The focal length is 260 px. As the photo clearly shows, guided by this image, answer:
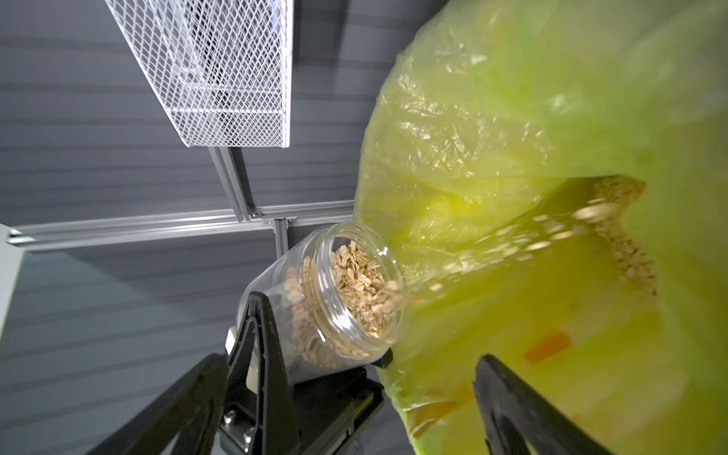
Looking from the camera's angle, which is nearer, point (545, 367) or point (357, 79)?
point (545, 367)

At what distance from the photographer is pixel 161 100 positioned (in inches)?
8.09

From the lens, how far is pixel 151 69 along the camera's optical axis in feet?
0.612

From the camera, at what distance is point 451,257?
262 millimetres

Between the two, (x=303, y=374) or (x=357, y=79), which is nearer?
(x=303, y=374)

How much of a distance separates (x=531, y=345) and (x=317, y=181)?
0.502 m

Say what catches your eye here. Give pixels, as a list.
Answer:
- lidless clear glass jar (335, 311)

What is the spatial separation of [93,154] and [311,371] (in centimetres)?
51.0

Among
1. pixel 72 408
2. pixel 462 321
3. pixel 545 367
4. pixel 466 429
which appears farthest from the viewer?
pixel 72 408

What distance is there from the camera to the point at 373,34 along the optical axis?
0.321m

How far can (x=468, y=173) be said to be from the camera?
0.188m

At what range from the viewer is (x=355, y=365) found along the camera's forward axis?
146 millimetres

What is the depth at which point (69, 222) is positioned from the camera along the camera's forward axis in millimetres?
563

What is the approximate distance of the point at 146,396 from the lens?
52.0cm

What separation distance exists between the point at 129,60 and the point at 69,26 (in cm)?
4.9

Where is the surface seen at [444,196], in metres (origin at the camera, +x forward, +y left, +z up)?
(0.233, -0.084, 0.023)

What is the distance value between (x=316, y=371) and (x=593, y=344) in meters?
0.223

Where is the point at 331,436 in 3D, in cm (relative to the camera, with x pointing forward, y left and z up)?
(13.9, 1.1, -10.8)
